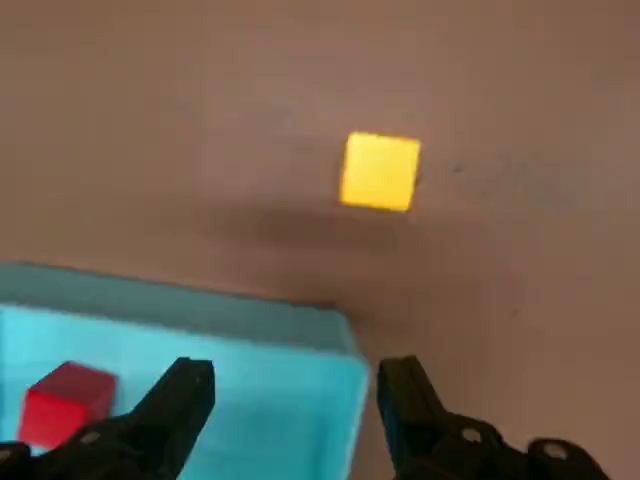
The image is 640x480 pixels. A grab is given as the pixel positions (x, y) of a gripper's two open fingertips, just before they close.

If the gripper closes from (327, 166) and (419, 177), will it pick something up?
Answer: Yes

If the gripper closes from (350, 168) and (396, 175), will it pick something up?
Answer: No

